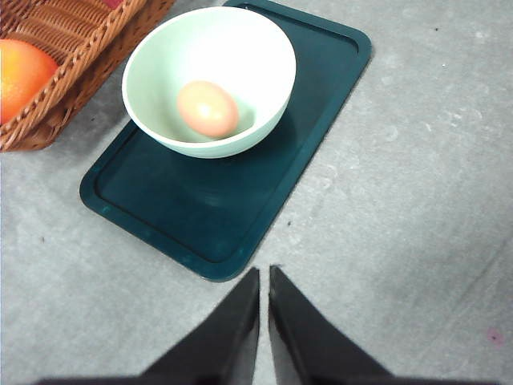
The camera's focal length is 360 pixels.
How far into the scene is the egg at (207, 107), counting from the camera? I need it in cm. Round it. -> 29 cm or so.
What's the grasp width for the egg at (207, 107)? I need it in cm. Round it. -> I'd say 6 cm.
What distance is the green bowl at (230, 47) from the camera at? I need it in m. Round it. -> Maybe 0.32 m.
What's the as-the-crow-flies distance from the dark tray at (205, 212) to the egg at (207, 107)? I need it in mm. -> approx 84 mm
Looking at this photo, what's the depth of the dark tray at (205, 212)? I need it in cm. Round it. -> 30 cm, roughly.
